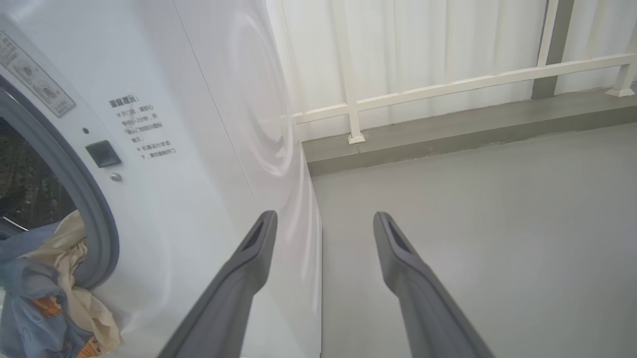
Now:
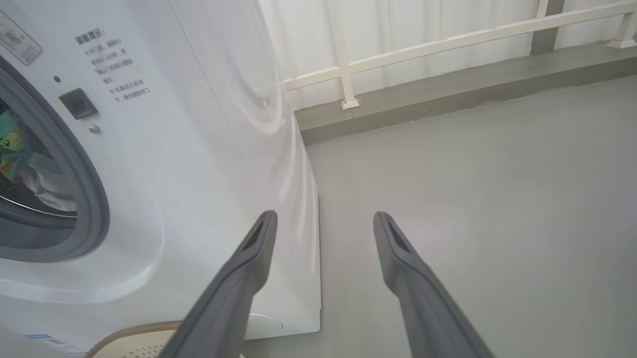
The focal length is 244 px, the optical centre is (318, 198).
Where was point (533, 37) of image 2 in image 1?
[534, 83]
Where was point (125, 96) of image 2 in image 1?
[151, 154]
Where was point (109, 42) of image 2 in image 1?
[141, 107]
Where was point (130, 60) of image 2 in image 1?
[160, 124]
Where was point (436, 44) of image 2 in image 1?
[441, 87]
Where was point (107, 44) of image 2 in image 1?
[140, 108]
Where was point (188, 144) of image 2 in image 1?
[206, 198]
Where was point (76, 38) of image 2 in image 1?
[111, 101]
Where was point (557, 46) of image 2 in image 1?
[557, 92]
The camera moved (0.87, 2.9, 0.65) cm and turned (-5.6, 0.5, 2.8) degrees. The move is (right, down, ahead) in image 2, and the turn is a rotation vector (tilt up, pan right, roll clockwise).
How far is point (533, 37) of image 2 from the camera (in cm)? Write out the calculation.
In image 1: (534, 83)
Lens distortion: too large to triangulate
Depth ≈ 104.6 cm
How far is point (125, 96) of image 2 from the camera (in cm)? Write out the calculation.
In image 1: (151, 154)
Lens distortion: small
Without the rotation = (151, 154) rotated by (5.6, -0.5, -2.8) degrees = (142, 137)
Parallax in y = 137 − 96 = 41 px
Pixels from centre = 137 − 198 = -61 px
Depth = (focal length × move down − pixels from centre × move ahead) / parallax = (244 × 2.9 − (-61) × 0.65) / 41 = (707.6 − (-39.65)) / 41 = 747.25 / 41 = 18.2 cm
